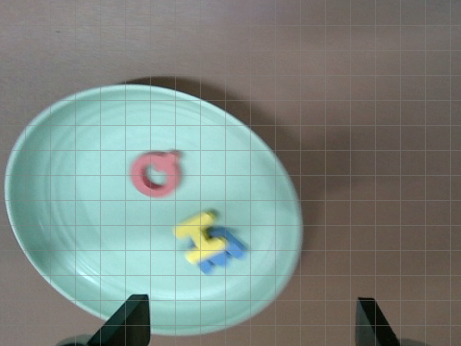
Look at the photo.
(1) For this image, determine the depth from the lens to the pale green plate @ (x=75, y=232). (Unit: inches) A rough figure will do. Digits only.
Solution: 10
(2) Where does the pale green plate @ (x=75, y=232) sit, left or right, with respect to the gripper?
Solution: left
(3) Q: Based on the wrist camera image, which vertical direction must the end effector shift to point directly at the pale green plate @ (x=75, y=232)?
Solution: up
